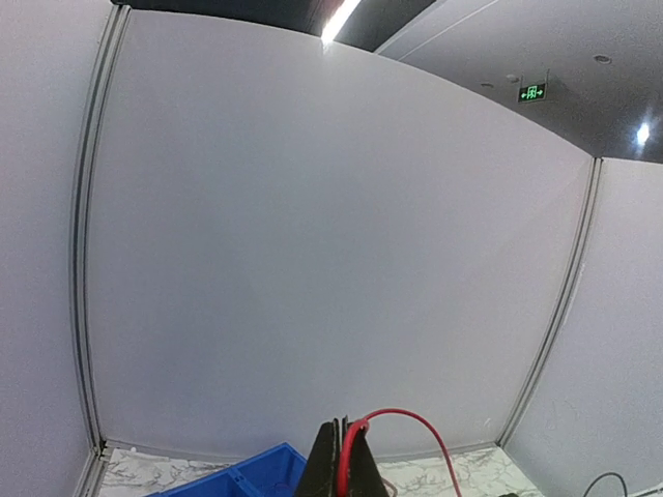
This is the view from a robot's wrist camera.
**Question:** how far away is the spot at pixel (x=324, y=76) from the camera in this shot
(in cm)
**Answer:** Approximately 58.8 cm.

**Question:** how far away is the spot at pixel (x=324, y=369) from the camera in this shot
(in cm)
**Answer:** Approximately 73.5 cm.

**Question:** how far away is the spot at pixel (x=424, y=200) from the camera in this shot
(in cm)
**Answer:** Approximately 69.6 cm.

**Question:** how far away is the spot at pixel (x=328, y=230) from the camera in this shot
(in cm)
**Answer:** Approximately 66.2 cm.

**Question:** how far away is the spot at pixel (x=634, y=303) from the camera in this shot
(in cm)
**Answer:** Approximately 65.7 cm.

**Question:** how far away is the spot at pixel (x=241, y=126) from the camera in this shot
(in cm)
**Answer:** Approximately 57.6 cm.

